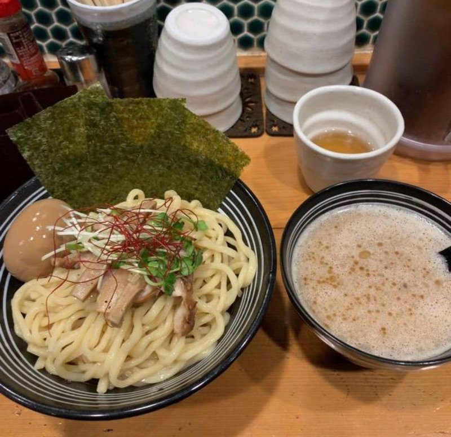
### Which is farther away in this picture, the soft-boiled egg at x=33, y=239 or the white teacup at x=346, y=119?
The white teacup

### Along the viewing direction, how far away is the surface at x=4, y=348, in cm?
Roughly 40.5 cm

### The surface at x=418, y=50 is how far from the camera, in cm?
Roughly 47.4 cm

